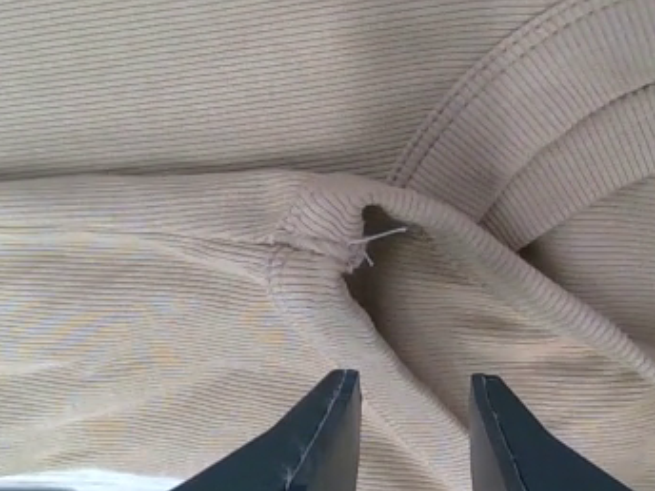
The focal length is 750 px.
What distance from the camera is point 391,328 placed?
0.648 feet

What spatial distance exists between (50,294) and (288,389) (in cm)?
7.4

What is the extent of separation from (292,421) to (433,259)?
0.09 metres

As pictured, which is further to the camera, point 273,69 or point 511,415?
point 273,69

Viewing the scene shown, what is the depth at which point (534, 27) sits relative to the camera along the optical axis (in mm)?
163

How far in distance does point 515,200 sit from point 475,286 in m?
0.03

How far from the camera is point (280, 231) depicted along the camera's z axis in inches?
6.92

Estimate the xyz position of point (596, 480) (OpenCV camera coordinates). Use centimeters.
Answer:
(3.2, 2.8, 8.4)

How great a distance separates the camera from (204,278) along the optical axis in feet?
0.67

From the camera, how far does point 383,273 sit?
0.19 m

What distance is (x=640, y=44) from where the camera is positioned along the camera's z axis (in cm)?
15.8

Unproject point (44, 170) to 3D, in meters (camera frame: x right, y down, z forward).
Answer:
(-0.075, -0.020, 0.212)

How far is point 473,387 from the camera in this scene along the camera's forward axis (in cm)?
12.8

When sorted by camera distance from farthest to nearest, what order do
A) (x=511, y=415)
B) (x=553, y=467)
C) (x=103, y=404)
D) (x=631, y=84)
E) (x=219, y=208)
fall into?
(x=103, y=404) → (x=219, y=208) → (x=631, y=84) → (x=511, y=415) → (x=553, y=467)

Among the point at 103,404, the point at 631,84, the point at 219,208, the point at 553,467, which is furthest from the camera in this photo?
the point at 103,404

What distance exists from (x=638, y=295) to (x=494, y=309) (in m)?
0.04

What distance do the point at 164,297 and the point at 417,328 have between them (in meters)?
0.07

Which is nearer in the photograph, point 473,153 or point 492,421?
point 492,421

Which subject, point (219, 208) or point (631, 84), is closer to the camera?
point (631, 84)

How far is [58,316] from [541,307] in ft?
0.46

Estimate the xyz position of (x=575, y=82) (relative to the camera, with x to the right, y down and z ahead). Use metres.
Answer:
(0.056, -0.037, 0.165)

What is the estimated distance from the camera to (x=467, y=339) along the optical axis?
0.20m

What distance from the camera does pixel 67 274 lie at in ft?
0.73
